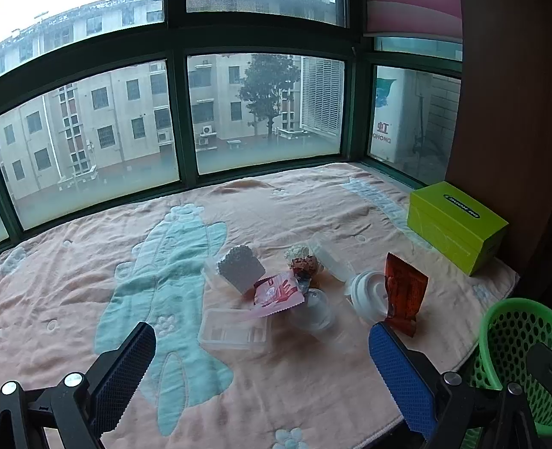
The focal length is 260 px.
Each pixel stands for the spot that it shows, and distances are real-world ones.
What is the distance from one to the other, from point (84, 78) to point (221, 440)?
2.682ft

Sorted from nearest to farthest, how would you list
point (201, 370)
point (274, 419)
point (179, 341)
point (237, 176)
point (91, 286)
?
point (274, 419), point (201, 370), point (179, 341), point (91, 286), point (237, 176)

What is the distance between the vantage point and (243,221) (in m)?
0.584

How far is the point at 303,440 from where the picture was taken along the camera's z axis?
0.202m

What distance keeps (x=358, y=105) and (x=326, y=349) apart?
0.870 metres

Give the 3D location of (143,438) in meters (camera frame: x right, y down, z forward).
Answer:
(-0.143, 0.230, 0.187)

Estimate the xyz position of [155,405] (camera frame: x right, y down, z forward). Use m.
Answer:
(-0.137, 0.207, 0.227)

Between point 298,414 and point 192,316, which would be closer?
point 298,414

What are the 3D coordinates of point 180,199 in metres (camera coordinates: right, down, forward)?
(-0.260, -0.071, 0.685)

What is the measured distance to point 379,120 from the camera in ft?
3.650

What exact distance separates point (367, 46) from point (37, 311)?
1211 mm

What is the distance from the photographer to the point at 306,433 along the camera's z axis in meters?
0.210

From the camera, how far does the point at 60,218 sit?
600 mm

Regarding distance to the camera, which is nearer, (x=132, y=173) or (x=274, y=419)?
(x=274, y=419)

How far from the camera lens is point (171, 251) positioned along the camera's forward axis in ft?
1.609

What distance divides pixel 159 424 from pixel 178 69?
2.472 ft

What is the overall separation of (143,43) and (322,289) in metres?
0.708

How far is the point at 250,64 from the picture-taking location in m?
0.688

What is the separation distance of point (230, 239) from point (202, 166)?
0.362 m

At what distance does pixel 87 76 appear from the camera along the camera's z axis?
477 millimetres

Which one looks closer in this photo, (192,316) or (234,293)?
(192,316)

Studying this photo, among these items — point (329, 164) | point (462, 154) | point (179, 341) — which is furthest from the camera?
point (329, 164)

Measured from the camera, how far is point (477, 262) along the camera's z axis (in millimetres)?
395
